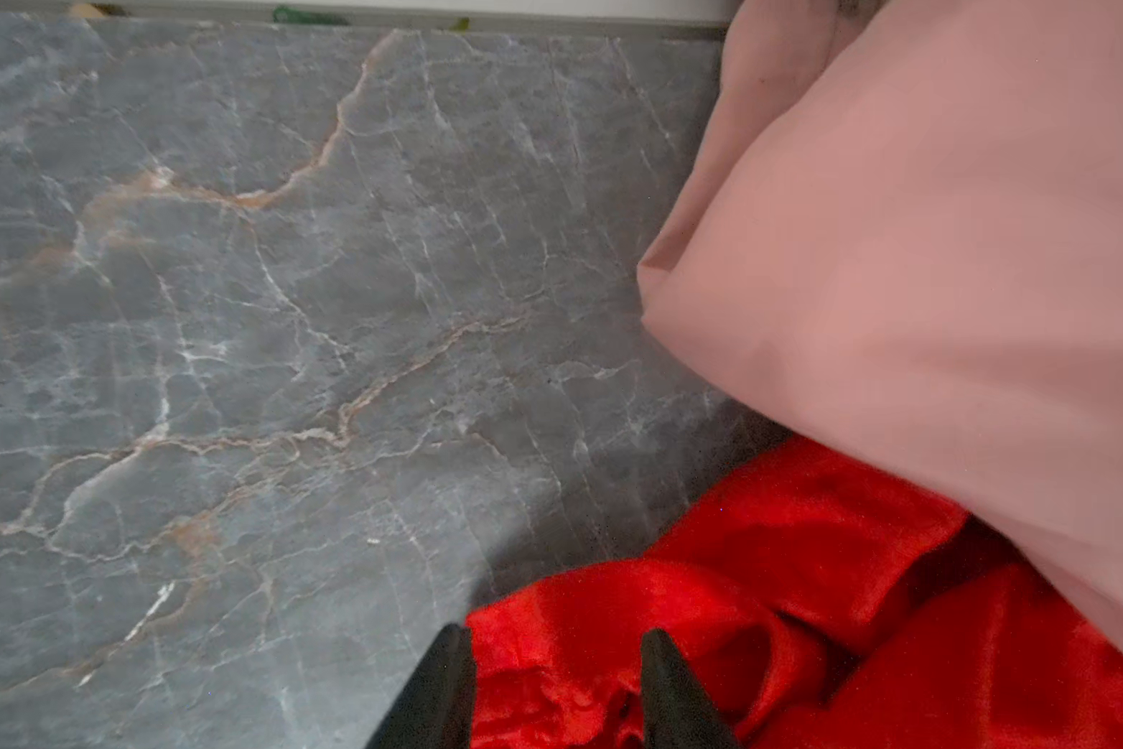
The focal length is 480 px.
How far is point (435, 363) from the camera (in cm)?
13.9
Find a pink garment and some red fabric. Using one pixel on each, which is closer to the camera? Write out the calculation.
Pink garment: at (961, 255), depth ≈ 8.6 cm
Red fabric: at (990, 704), depth ≈ 10.6 cm
Compare the depths: 8.6 < 10.6
Answer: pink garment
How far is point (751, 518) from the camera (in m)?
0.126
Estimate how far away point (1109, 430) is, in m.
0.084
